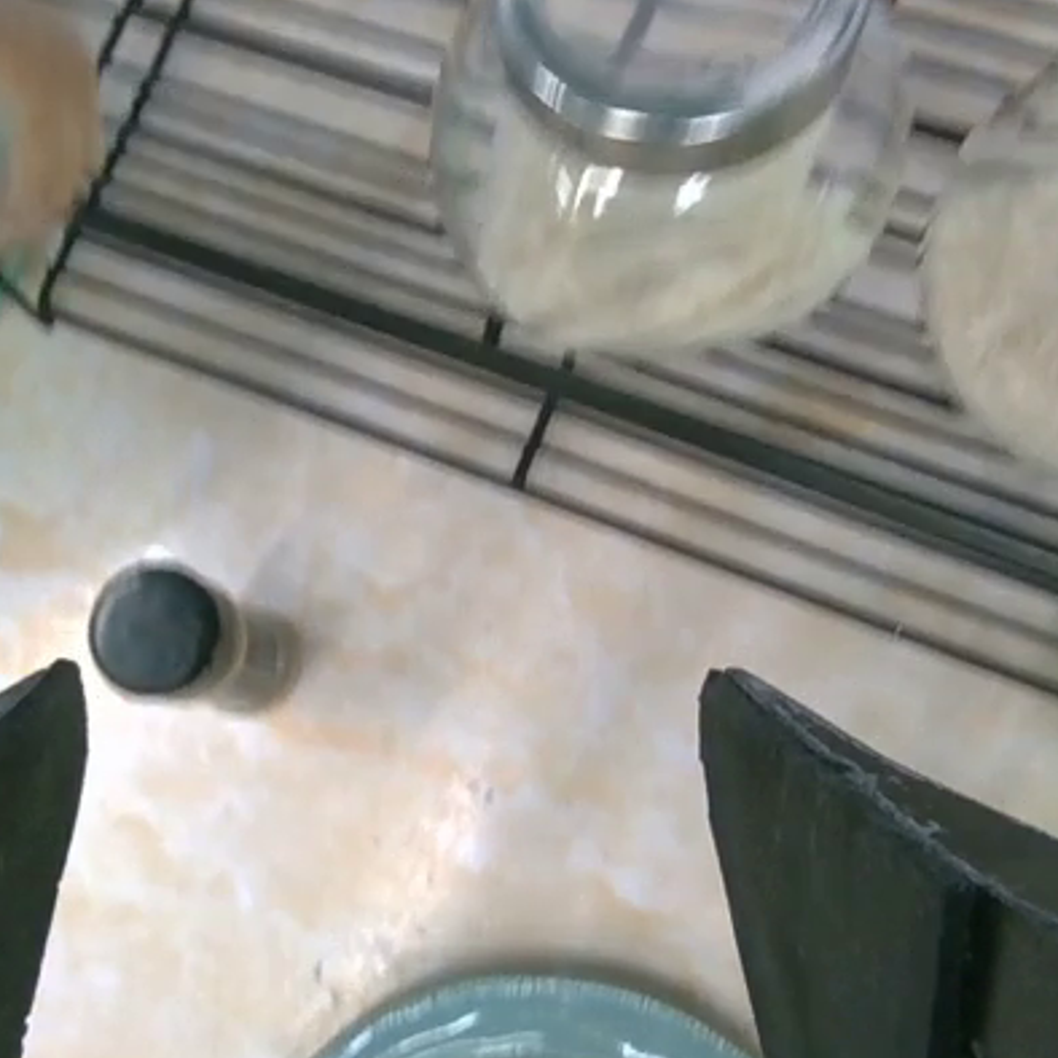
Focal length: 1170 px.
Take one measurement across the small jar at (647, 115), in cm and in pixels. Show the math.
True size ≈ 10.1 cm
Edges: (433, 115), (908, 115)
Size in pixels = 908 - 433 = 475 px
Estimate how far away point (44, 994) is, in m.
0.432
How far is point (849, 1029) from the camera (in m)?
0.099
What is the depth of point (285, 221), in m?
0.483
